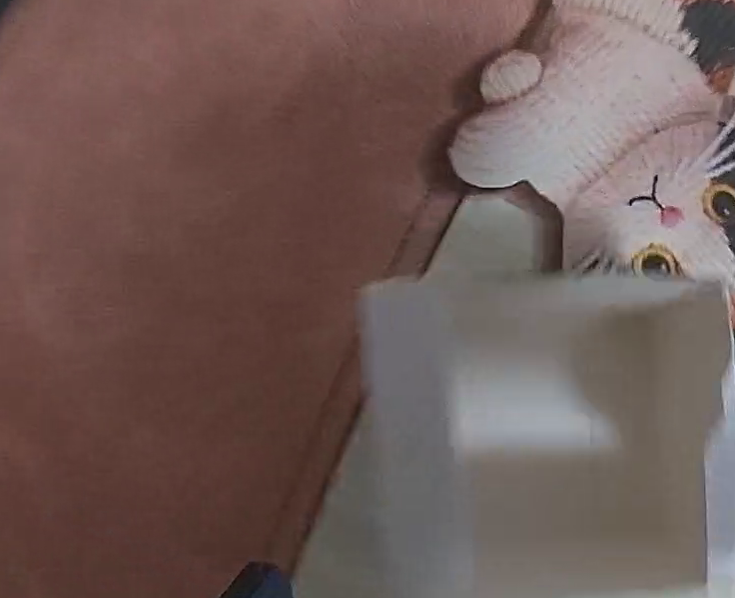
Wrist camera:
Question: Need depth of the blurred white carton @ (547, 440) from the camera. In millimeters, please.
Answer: 213mm

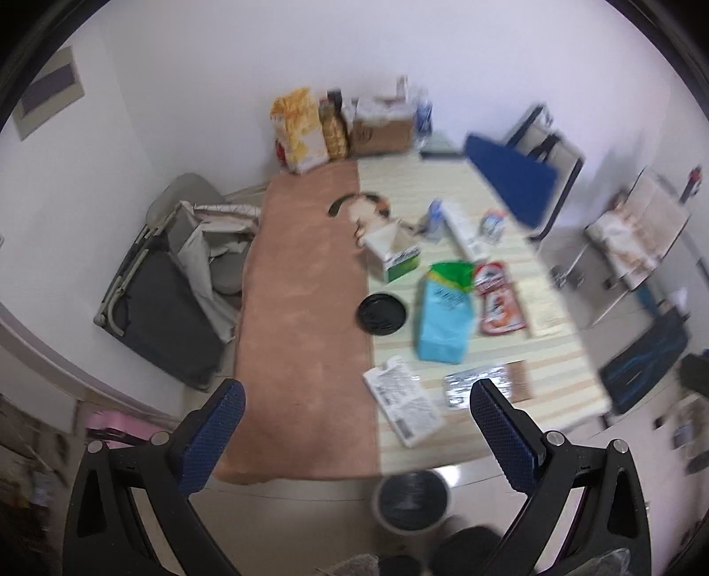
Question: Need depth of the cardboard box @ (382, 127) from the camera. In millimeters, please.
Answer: 753mm

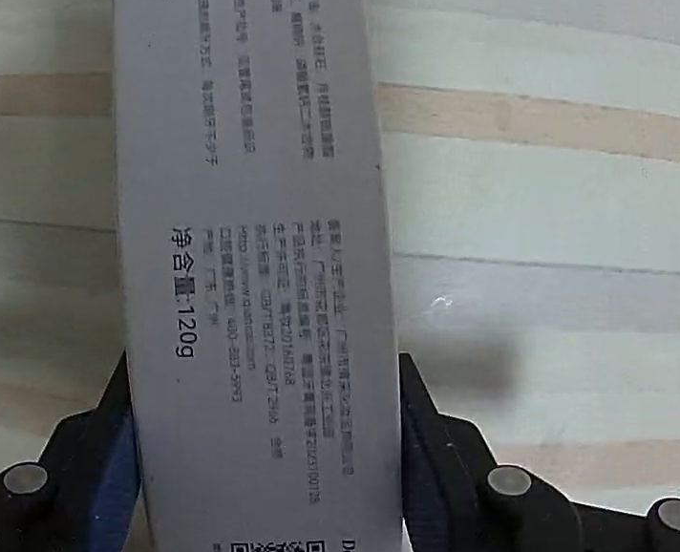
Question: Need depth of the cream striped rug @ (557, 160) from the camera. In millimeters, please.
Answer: 196mm

